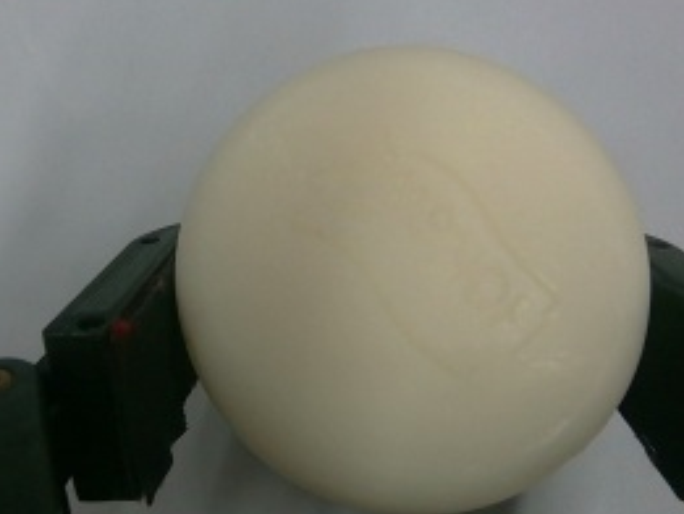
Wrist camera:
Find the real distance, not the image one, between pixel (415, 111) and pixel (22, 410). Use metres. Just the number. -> 0.06
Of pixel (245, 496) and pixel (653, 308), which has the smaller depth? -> pixel (653, 308)
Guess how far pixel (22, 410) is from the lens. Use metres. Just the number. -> 0.06
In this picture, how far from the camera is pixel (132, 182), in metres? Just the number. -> 0.13
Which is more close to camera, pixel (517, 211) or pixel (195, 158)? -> pixel (517, 211)
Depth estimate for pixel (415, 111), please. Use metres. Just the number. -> 0.07
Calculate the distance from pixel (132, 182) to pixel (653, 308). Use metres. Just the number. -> 0.10
